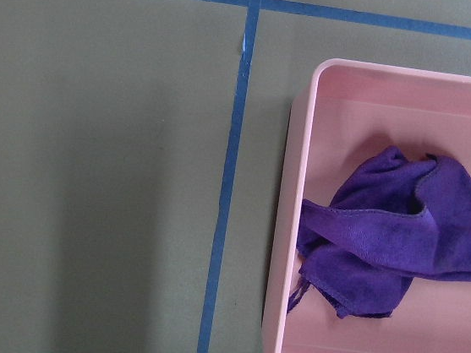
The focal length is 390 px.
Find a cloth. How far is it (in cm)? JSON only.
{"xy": [389, 242], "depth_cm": 30.3}
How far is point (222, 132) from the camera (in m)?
0.350
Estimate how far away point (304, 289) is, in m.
0.350
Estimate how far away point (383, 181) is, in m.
0.309
